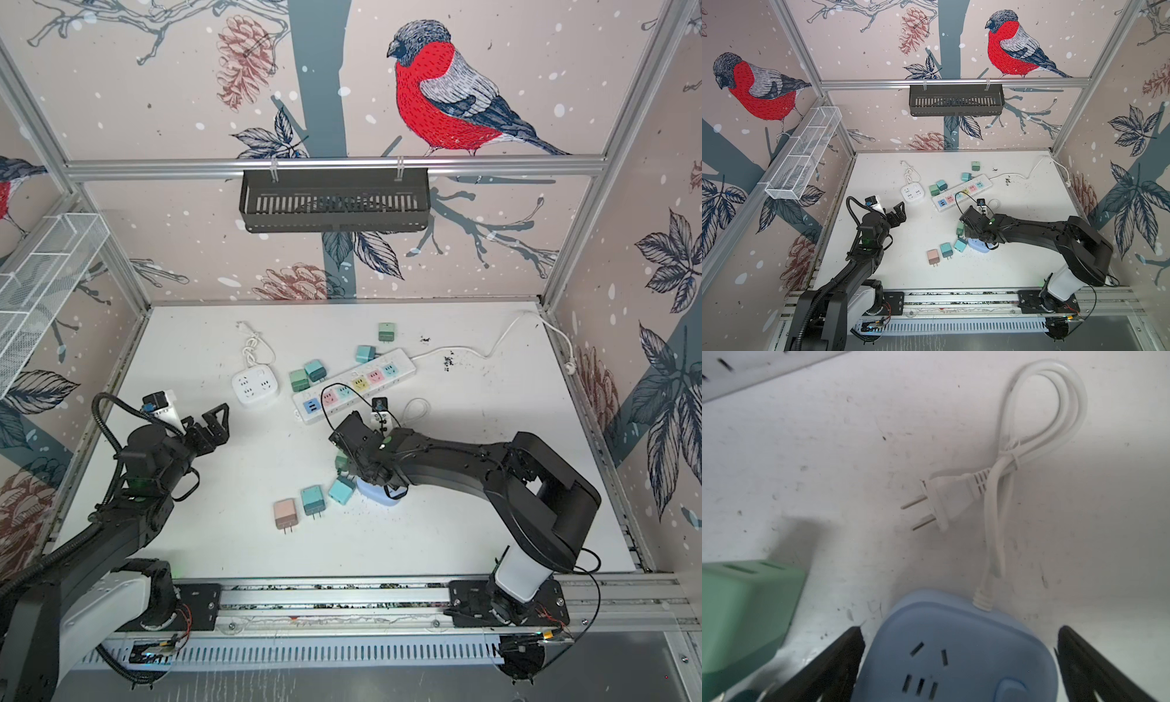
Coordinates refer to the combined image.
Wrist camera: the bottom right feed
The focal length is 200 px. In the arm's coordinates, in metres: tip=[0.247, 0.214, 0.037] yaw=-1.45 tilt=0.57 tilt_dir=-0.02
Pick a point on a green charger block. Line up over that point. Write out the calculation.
Green charger block: pixel (735, 609)
Going straight down, the gripper lands at: (954, 613)
Offset right in the image ~ -0.091 m
Offset up in the image ~ 0.017 m
Image right, in the arm's axes = (cos(yaw), sin(yaw)) = (cos(-1.45), sin(-1.45)) = (0.121, -0.993)
Image up, in the arm's axes = (-sin(yaw), cos(yaw)) = (0.993, 0.121)
Move = offset right * image right + offset up * image up = -0.091 * (0.121, -0.993) + 0.017 * (0.993, 0.121) = (0.006, 0.092) m
Target = tip + move = (0.247, 0.214) + (0.006, 0.092) = (0.253, 0.306) m
Distance to move = sqrt(0.006**2 + 0.092**2) = 0.092 m
Lined up before the move (within 0.02 m)? 0.092 >= 0.02, so no
